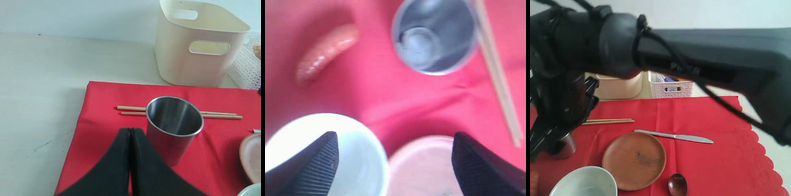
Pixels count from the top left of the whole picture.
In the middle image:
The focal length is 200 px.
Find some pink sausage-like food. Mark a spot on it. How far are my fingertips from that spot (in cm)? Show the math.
Where the fingertips would meet: pixel (397, 146), depth ≈ 12.0 cm
Pink sausage-like food: pixel (326, 50), depth ≈ 22.6 cm
Forward = object depth − fingertip depth = 22.6 − 12.0 = 10.6 cm
Right of the fingertips ≈ -7.7 cm
Down from the fingertips ≈ -7.7 cm
Distance = √(forward² + right² + down²) = √(10.6² + (-7.7)² + (-7.7)²) = 15.2 cm
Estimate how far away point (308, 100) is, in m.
0.25
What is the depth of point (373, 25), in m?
0.25
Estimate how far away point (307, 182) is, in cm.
8.1
